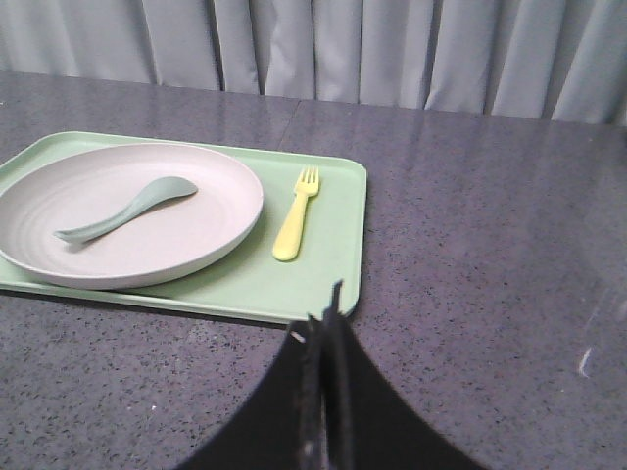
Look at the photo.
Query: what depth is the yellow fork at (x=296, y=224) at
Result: 444 millimetres
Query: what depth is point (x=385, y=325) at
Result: 358 millimetres
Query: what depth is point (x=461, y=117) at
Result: 727 millimetres
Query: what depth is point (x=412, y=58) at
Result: 723 millimetres
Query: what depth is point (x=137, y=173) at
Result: 508 millimetres
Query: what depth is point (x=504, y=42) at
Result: 693 millimetres
